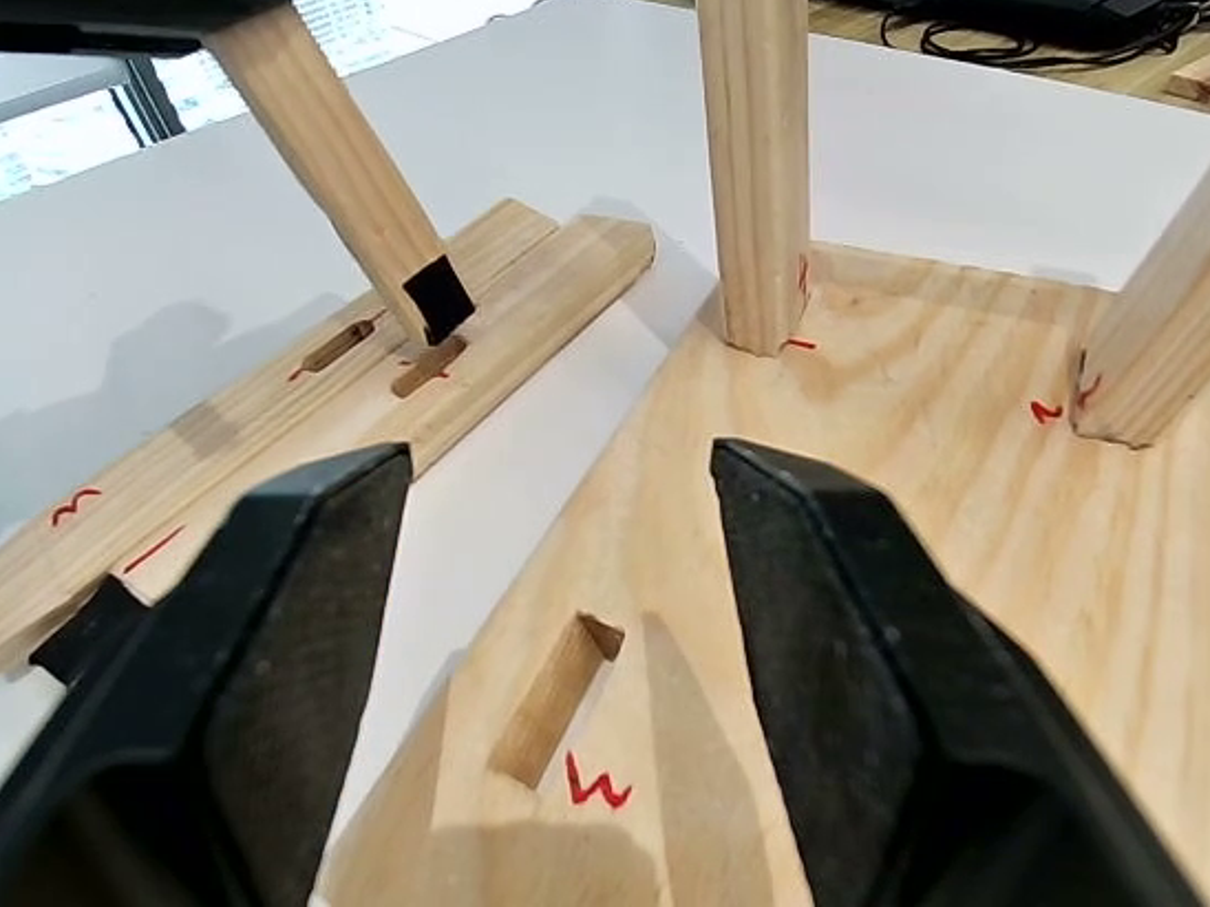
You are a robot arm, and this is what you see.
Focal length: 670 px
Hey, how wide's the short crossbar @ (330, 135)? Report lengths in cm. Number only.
2.6

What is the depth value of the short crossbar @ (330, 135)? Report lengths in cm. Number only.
18.1

